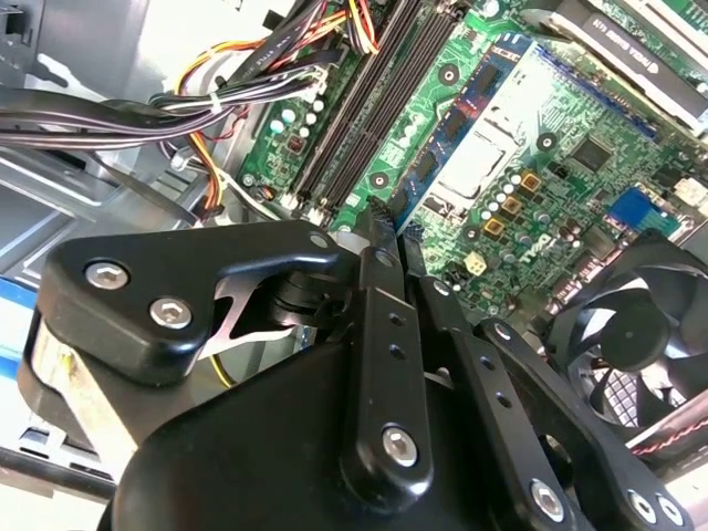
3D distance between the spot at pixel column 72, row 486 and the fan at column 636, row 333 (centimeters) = 28.5
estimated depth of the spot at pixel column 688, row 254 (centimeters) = 21.5
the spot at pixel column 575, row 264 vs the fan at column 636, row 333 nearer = fan at column 636, row 333
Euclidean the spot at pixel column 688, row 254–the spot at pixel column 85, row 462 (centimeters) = 30.6
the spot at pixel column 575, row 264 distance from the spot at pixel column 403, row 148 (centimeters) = 15.3
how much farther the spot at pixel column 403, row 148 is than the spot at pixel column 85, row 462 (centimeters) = 7.1
